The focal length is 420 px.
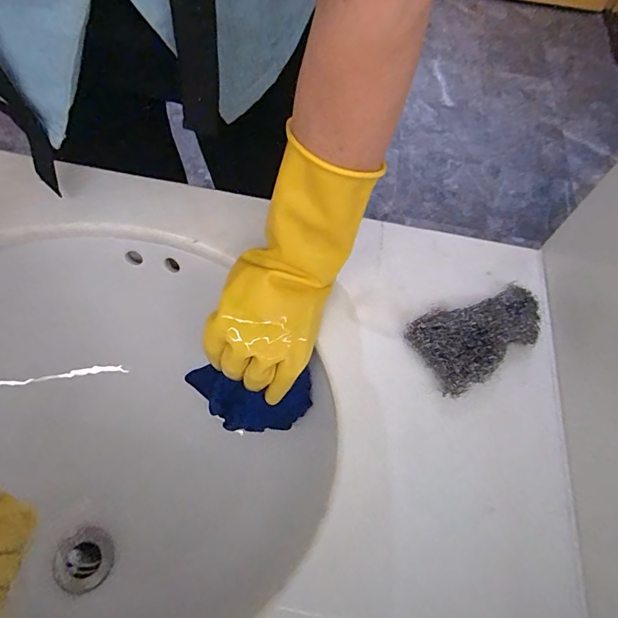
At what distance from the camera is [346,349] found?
1.258 feet

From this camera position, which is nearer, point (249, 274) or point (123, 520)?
point (249, 274)

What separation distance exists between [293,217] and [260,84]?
183 millimetres

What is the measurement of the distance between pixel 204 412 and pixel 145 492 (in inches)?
4.20

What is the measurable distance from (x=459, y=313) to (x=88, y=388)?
412 millimetres

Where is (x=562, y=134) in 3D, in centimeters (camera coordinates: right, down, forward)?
(83.4, -57.4, 137.2)

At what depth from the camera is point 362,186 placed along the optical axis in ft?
0.985

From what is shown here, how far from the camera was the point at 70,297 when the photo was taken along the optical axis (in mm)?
473

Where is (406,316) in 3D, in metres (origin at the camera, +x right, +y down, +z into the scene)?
(0.094, 0.007, 0.404)

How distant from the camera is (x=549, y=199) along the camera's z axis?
48.38 inches

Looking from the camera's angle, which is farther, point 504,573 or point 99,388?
point 99,388

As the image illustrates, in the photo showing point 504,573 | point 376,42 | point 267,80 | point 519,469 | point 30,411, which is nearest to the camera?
point 376,42

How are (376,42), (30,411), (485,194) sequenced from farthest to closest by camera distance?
(485,194) > (30,411) > (376,42)

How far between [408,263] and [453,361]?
121 mm

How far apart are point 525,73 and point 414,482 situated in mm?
1691

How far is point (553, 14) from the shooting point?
161.5cm

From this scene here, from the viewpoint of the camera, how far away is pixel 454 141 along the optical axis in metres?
1.354

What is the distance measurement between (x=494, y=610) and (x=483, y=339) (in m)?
0.200

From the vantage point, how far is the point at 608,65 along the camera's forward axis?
144.9 centimetres

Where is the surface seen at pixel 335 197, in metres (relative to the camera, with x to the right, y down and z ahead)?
(0.019, -0.080, 0.300)

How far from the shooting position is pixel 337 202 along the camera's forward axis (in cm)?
30.3

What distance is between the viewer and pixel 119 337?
1.599 ft

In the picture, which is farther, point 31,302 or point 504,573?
point 31,302
